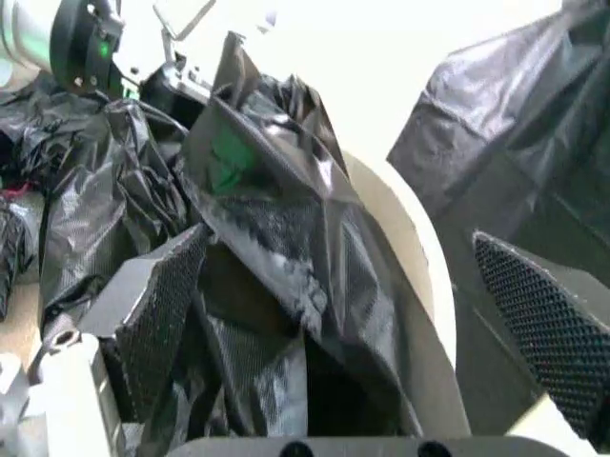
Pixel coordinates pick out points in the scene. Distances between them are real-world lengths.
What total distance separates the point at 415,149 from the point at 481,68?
3.94 inches

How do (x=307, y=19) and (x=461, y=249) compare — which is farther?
(x=307, y=19)

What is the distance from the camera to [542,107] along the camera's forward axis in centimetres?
30.4

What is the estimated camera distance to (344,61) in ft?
1.868

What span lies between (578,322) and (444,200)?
0.937 feet

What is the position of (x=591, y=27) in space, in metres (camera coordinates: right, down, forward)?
(0.262, -0.137, 0.278)

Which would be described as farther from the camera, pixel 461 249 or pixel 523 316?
pixel 461 249

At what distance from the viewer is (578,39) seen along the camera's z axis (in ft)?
0.937

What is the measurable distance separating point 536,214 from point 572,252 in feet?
0.129

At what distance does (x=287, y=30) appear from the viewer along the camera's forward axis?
0.703 meters

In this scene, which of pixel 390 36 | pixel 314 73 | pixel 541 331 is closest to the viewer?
pixel 541 331

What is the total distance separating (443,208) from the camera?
1.112ft

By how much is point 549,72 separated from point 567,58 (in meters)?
0.015

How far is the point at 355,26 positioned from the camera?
1.812ft

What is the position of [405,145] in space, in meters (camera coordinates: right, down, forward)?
(0.142, -0.087, 0.424)

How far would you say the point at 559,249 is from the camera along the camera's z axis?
0.298 metres

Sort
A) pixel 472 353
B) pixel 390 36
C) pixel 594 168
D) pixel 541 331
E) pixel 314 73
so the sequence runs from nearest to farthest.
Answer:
pixel 541 331 < pixel 594 168 < pixel 472 353 < pixel 390 36 < pixel 314 73

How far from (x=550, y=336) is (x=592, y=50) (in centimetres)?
31.1

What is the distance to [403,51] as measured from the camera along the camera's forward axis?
0.476m

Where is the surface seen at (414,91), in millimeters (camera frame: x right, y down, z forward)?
(168, -155, 462)

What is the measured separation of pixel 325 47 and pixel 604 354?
0.613m

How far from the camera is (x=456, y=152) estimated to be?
0.354 metres

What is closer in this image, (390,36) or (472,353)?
(472,353)
